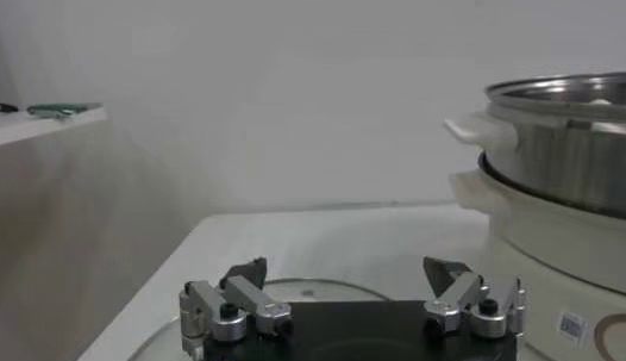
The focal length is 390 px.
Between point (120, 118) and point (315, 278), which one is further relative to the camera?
point (120, 118)

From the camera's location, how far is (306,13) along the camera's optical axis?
23.93 inches

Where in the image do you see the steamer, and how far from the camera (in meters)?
[608,165], 0.234 meters

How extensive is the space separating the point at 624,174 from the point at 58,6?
0.791 meters

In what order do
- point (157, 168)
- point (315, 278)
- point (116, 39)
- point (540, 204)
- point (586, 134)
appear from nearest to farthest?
1. point (586, 134)
2. point (540, 204)
3. point (315, 278)
4. point (116, 39)
5. point (157, 168)

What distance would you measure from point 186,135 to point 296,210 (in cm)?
23.6

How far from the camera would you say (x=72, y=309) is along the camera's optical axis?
2.753 feet

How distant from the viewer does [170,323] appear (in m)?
0.419

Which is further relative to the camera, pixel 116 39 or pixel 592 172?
pixel 116 39

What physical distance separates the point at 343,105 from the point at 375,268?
0.281 metres

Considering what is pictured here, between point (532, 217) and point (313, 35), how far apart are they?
45.0 cm

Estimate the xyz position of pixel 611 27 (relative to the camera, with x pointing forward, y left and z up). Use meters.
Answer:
(0.564, -0.450, 0.229)

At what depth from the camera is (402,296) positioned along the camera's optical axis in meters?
0.436

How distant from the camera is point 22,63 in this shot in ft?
2.253

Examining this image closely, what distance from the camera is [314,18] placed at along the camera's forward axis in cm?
60.9

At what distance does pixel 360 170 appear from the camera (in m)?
0.677

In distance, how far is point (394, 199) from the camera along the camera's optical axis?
68.5 cm

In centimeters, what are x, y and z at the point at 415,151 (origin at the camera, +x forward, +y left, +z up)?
(65.6, -17.5, 4.8)
